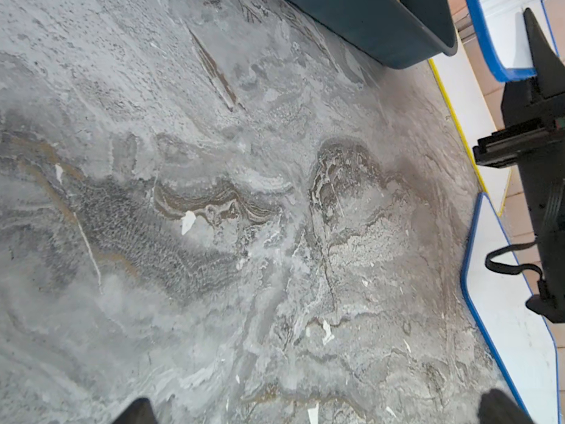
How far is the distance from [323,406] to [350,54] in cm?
28.5

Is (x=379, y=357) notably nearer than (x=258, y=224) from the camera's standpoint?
No

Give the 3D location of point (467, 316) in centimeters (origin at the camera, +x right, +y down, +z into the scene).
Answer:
(19.9, 10.4, 43.0)

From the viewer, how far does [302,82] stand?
1.035 feet

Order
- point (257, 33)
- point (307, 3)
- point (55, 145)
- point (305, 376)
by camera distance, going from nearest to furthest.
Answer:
point (55, 145)
point (305, 376)
point (257, 33)
point (307, 3)

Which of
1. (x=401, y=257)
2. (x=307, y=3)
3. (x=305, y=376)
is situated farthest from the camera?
(x=401, y=257)

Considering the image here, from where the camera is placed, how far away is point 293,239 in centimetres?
26.7

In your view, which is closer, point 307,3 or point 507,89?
point 507,89

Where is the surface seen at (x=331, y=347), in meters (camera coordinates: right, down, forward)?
(0.033, 0.081, 0.270)

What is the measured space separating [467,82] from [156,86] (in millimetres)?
589

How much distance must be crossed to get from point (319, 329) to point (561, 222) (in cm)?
16.5

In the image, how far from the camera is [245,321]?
22.6 centimetres

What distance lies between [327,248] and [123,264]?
14.2 centimetres

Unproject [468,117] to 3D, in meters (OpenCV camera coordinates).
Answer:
(0.289, -0.136, 0.600)

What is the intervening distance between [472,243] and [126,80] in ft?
1.379

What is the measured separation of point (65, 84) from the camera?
18.7 centimetres

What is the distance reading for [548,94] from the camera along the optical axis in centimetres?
24.0

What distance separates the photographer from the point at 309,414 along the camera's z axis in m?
0.243

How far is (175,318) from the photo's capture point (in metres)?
0.200

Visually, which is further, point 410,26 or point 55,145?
point 410,26

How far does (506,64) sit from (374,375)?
21.5 centimetres

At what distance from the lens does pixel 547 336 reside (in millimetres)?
612

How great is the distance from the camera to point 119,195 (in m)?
0.194
